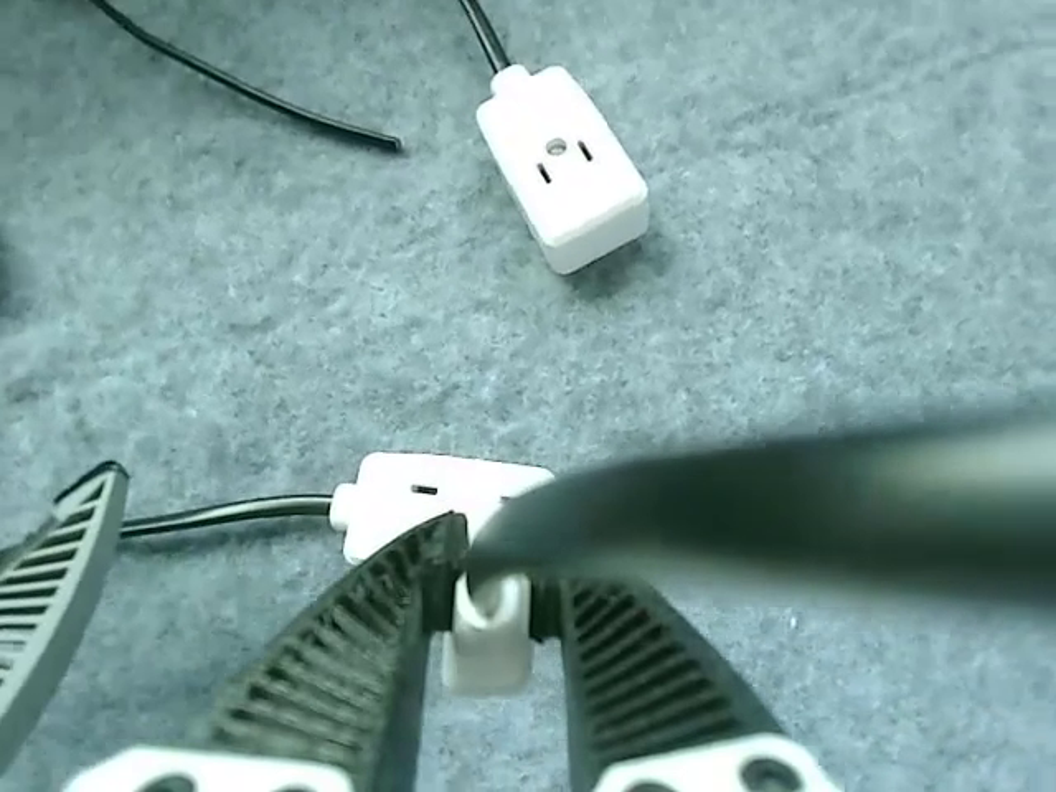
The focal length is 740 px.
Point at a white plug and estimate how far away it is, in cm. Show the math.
Location: (581, 193)
Edges: (513, 66), (612, 251)
Size in the image = √((612 − 513)² + (251 − 66)²) = 210 px
Real size ≈ 5.8 cm
Distance = focal length × real size ÷ size in the image = 740 × 5.8 ÷ 210 = 20.4 cm
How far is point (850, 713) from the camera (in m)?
0.17
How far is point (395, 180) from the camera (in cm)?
21.6
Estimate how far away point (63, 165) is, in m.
0.23
